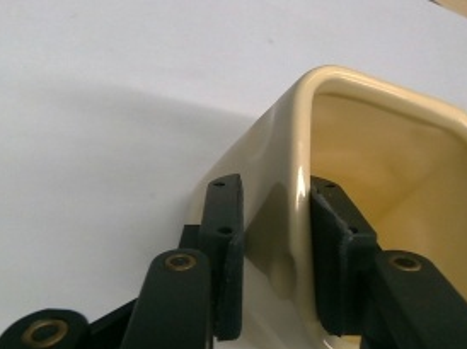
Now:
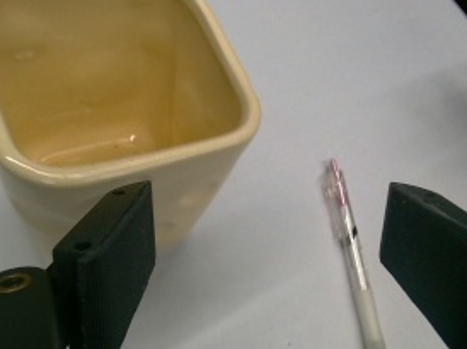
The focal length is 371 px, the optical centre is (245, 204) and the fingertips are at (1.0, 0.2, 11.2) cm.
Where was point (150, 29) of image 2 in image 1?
[408, 154]
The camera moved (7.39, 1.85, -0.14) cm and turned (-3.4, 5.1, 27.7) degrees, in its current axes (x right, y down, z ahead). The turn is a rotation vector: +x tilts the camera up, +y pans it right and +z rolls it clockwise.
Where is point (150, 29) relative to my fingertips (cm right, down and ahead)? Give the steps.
Match in image 1: (408, 154)
Lens distortion: small
Without the rotation = (408, 154) rotated by (3.4, -5.1, -27.7) degrees = (327, 72)
Parallax in x = 327 − 150 = 177 px
Pixels from centre = 327 − 245 = 82 px
Depth = (focal length × move right − pixels from centre × move ahead) / parallax = (371 × 7.39 − 82 × (-0.14)) / 177 = (2741.69 − (-11.48)) / 177 = 2753.17 / 177 = 15.6 cm
Right of the camera = (x − centre x) × depth / focal length = (150 − 245) × 15.6 / 371 = -4.0 cm
Down from the camera = (y − centre y) × depth / focal length = (29 − 204) × 15.6 / 371 = -7.4 cm
From the fingertips = (right, down, depth) − fingertips = (-4.0, -7.4, 15.6) − (1.0, 0.2, 11.2) = (-5.0, -7.6, 4.4) cm
Between the fingers? no
